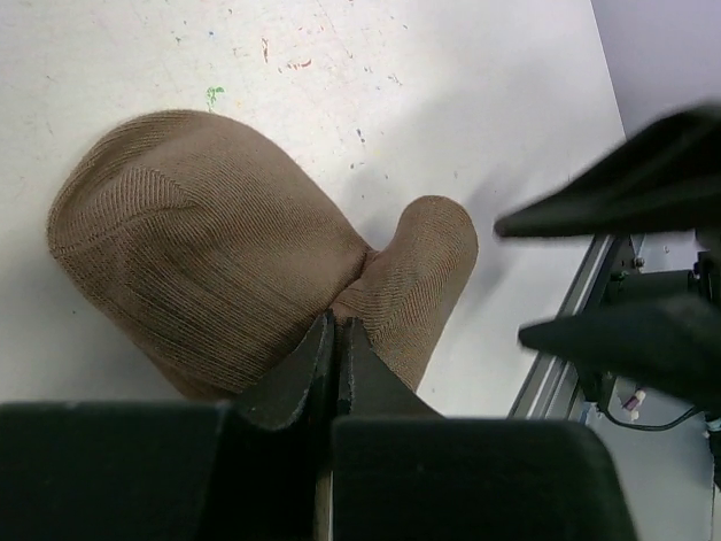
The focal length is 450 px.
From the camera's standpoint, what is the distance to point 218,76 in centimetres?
14.8

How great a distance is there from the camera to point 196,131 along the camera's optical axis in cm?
13.2

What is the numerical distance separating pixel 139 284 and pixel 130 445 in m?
0.091

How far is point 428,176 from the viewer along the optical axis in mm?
231

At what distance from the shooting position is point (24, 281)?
0.105 m

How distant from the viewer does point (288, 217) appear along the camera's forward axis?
145 mm

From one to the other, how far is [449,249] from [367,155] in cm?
6.8

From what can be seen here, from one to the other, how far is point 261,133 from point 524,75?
0.265m

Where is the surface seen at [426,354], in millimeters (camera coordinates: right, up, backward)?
(23, -29, -157)

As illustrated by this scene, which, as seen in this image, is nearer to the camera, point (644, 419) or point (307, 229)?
point (307, 229)

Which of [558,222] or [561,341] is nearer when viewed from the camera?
[558,222]

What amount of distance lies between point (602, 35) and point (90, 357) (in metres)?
0.635

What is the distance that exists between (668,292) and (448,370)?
24.7 cm

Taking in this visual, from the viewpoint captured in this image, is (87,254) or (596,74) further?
(596,74)

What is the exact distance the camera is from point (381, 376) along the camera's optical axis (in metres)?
0.093

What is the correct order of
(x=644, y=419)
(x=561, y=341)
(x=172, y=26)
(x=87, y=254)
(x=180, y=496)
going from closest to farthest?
1. (x=180, y=496)
2. (x=87, y=254)
3. (x=172, y=26)
4. (x=561, y=341)
5. (x=644, y=419)

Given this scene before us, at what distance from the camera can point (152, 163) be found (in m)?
0.118

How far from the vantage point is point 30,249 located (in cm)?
10.6

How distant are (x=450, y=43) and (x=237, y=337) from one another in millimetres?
220

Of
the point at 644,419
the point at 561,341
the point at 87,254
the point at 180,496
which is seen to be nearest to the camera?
the point at 180,496

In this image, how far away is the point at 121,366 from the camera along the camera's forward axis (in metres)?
0.118

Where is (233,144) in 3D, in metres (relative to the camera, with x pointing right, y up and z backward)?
(-0.038, 0.038, -0.135)

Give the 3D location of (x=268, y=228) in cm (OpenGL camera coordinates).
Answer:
(-2.9, 1.3, -13.9)
